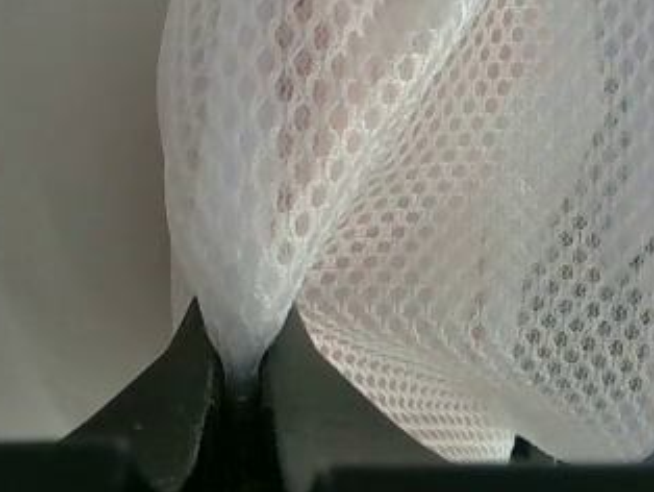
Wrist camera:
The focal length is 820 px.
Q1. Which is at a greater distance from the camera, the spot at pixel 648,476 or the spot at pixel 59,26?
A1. the spot at pixel 59,26

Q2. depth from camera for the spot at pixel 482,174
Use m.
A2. 0.144 meters

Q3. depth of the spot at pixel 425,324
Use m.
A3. 0.147 meters

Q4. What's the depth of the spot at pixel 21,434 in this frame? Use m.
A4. 0.160 meters

